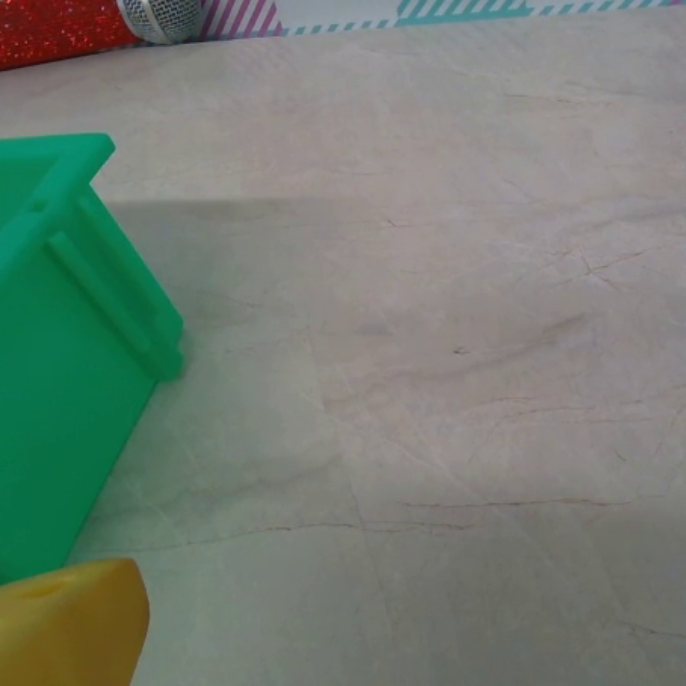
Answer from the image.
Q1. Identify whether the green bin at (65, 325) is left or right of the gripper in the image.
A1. Left

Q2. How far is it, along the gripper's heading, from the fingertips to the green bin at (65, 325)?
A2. 8.6 cm

